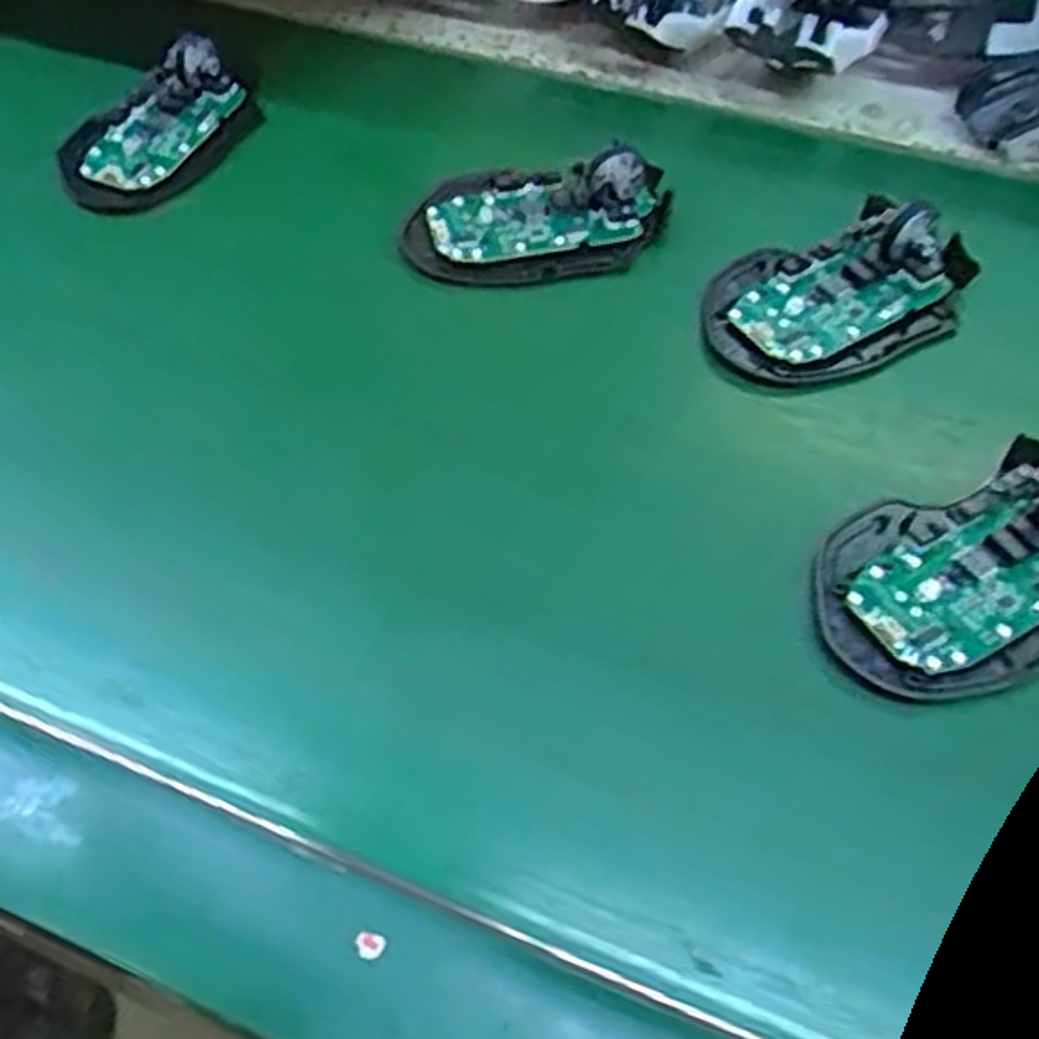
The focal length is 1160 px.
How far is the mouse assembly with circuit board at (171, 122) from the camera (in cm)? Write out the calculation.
Opposite edges: (80, 206), (235, 67)
Physical size: about 10.0 cm
Size in pixels = sqrt((235 - 80)^2 + (206 - 67)^2) = 208 px
Distance from the camera = focal length * physical size / size in pixels = 1160 * 10.0 / 208 = 55.8 cm
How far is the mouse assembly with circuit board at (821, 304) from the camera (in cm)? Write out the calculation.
Opposite edges: (714, 358), (961, 239)
Physical size: about 11.0 cm
Size in pixels = sqrt((961 - 714)^2 + (358 - 239)^2) = 274 px
Distance from the camera = focal length * physical size / size in pixels = 1160 * 11.0 / 274 = 46.6 cm
